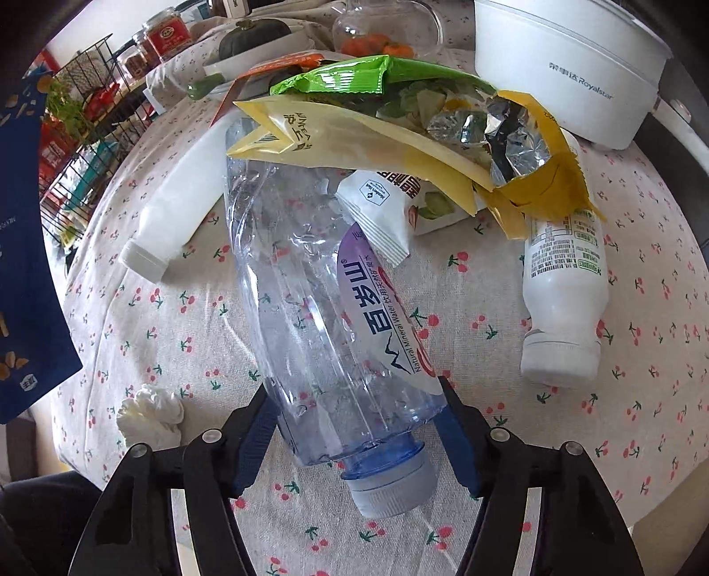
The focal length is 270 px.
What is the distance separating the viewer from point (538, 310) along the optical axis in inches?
3.98

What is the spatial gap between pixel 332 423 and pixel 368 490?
27mm

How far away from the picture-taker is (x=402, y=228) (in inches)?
5.31

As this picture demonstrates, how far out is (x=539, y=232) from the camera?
107 millimetres

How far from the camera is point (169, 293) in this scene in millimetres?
164

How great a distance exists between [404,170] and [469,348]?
90 mm

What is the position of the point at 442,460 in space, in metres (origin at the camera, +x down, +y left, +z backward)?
(0.070, -0.041, -0.111)

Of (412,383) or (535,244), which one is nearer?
(412,383)

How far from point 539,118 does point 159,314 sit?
9.45 inches

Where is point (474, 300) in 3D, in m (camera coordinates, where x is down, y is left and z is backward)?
(-0.006, -0.063, -0.136)

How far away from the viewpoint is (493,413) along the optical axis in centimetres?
11.5

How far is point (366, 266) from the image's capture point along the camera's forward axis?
0.09 meters

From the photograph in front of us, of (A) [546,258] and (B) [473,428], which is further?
(A) [546,258]

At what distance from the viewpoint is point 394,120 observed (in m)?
0.14

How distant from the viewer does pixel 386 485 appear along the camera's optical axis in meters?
0.07

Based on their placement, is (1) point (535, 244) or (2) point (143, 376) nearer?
(1) point (535, 244)

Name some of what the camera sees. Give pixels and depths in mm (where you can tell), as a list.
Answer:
- yellow foil bag (355,138): 98 mm
- crumpled tissue (151,412): 112 mm
- green bag (355,75)
- crushed clear water bottle (319,319)
- white pot (554,67)
- small white packet (377,213): 141 mm

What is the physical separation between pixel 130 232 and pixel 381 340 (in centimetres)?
28.0
